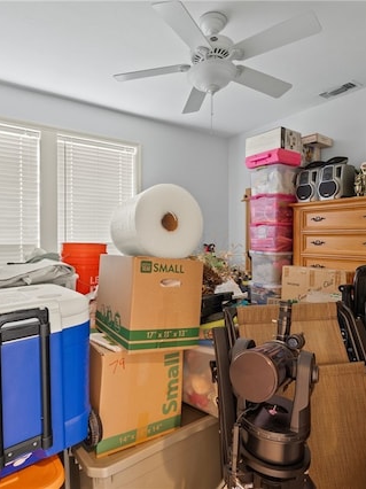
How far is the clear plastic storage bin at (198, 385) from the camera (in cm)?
125.8
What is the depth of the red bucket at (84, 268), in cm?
197.5
